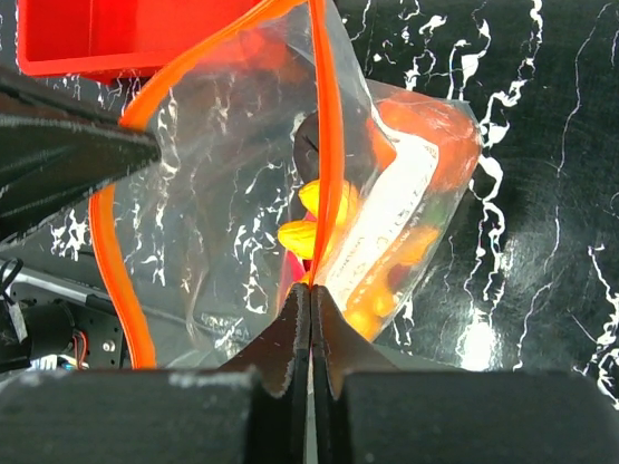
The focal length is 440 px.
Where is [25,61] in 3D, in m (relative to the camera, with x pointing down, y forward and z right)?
(-0.175, 0.451, -0.292)

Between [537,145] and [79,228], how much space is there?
507 mm

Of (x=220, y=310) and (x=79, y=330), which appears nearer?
(x=220, y=310)

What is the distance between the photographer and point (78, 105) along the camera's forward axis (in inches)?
7.16

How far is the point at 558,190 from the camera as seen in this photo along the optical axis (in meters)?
0.338

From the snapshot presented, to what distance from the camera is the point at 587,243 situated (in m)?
0.331

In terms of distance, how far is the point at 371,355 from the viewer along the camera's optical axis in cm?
8.7

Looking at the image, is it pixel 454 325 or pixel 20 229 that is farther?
pixel 454 325

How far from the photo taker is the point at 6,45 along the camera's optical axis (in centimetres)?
57.9

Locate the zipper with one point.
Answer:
(328,123)

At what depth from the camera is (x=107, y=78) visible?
49.7cm

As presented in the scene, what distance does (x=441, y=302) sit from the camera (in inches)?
14.77

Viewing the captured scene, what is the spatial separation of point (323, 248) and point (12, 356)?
1.451ft

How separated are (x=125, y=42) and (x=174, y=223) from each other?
0.216m

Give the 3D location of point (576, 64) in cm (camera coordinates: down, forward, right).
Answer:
(-12.9, 33.1, 20.5)

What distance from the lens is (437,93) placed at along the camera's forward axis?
37.0cm

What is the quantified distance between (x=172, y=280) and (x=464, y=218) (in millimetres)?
311

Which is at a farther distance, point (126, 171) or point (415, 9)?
point (415, 9)
